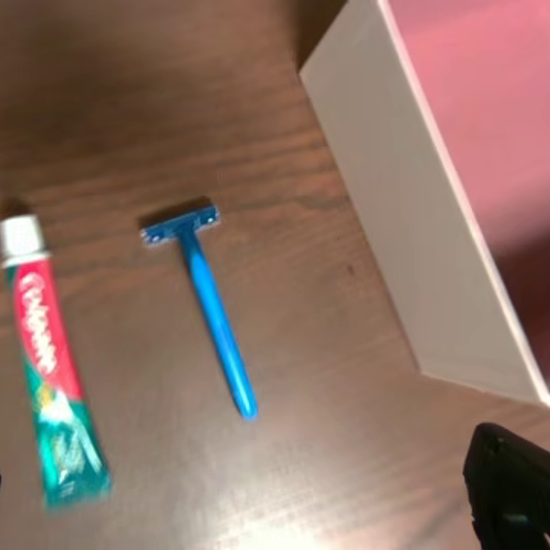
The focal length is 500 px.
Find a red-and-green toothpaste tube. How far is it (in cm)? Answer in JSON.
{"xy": [71, 457], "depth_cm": 24.0}
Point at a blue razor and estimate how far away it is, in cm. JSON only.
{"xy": [179, 228], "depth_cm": 25.9}
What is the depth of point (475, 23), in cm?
29.8
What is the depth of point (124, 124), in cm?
26.8
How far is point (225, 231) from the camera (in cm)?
27.2
